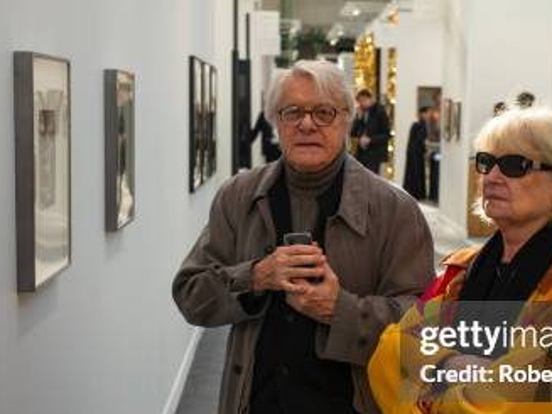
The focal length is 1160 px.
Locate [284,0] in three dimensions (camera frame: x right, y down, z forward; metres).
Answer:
(0.37, -8.86, 50.06)

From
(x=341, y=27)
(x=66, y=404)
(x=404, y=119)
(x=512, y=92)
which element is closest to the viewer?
(x=66, y=404)

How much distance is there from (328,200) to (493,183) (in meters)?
0.68

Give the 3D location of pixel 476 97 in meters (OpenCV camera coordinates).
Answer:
(2.94, -1.60, 16.90)

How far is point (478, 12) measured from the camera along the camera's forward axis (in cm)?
1678

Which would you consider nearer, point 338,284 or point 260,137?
point 338,284

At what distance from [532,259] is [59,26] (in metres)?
1.90

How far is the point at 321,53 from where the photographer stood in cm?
4716

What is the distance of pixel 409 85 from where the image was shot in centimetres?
2389

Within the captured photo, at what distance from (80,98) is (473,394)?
2.25 meters

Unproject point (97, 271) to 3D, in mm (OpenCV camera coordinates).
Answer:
(-709, 254, 4611)

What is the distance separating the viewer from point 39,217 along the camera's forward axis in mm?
3285

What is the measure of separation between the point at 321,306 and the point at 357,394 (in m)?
0.31

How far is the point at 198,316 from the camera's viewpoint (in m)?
3.16

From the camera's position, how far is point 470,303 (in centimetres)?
261

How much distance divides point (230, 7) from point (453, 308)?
15.6 m

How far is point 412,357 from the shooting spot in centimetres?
258

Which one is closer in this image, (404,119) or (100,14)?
(100,14)

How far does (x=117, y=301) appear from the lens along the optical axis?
5.18m

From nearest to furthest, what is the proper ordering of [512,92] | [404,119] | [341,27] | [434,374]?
[434,374] < [512,92] < [404,119] < [341,27]

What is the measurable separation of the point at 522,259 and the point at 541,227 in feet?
0.33

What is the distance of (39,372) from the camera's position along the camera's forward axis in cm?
348

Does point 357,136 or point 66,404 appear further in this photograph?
point 357,136
